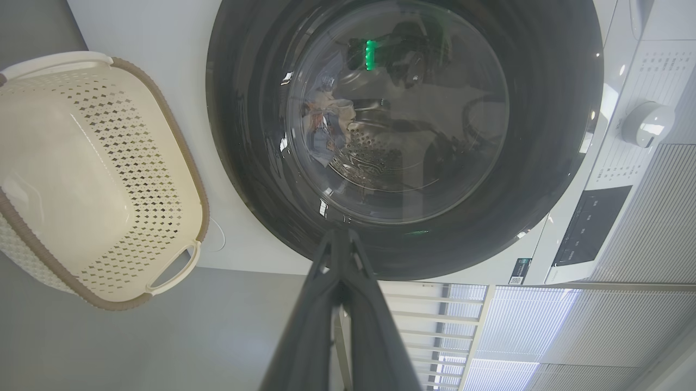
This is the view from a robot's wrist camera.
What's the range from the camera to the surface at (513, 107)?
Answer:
304 mm.
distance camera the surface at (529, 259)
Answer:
427 mm.
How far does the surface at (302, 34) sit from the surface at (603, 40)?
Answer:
331 mm.
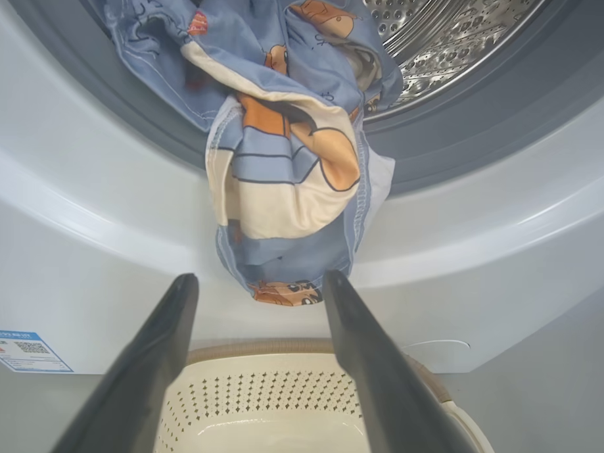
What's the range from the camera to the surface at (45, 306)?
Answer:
220 mm.
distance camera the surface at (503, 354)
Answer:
475 mm.
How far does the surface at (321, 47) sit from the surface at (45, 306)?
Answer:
272 mm.
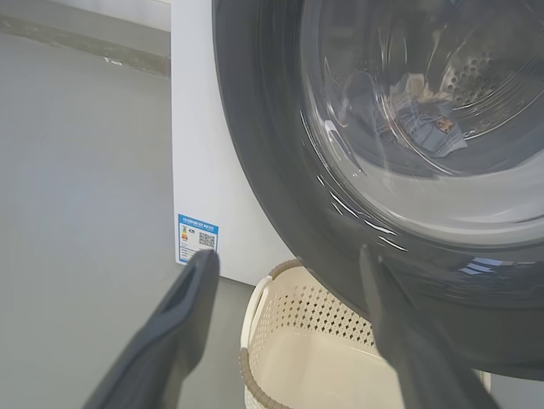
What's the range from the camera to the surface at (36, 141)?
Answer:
785 mm.
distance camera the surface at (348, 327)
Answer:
555 mm.
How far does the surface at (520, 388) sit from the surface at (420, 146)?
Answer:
425 mm.
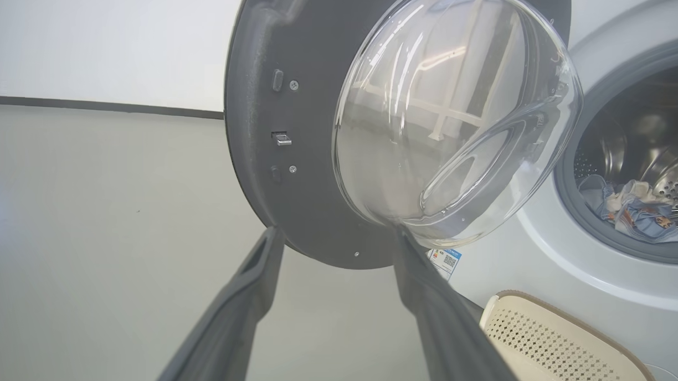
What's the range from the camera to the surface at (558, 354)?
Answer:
504 mm.
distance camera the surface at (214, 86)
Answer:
1230 mm.
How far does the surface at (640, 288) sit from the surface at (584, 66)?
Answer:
378 mm.
